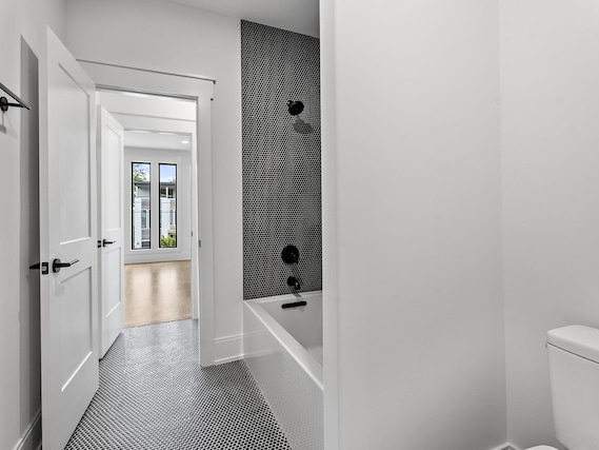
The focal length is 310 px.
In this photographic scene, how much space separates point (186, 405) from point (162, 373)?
493 mm

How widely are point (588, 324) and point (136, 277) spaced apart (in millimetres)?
5989

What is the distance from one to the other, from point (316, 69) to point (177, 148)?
5.46m

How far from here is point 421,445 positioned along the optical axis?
117cm

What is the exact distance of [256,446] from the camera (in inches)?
59.0

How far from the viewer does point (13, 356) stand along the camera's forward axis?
1289mm

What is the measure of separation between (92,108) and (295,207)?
157 centimetres

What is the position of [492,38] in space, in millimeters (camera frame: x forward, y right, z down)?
(1307, 809, -784)

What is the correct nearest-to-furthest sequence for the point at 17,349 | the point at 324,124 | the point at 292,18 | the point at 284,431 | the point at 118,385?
the point at 324,124 < the point at 17,349 < the point at 284,431 < the point at 118,385 < the point at 292,18

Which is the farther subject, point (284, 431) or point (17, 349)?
point (284, 431)

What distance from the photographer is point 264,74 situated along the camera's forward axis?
2523mm

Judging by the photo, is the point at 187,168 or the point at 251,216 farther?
the point at 187,168

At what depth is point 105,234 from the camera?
249 centimetres

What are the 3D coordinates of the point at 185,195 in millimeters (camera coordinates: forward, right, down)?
(7568, -2822, -730)

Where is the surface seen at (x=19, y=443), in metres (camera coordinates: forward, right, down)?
(1.32, -1.22, 0.95)

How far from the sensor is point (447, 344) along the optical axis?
48.0 inches

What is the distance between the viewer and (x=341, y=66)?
103 centimetres

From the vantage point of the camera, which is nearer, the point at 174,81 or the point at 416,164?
the point at 416,164

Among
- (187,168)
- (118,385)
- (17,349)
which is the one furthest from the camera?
(187,168)

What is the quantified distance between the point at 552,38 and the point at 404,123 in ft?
2.03

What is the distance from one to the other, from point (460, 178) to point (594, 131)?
16.0 inches

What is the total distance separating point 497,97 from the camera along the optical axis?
4.33 feet

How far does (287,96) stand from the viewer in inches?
102
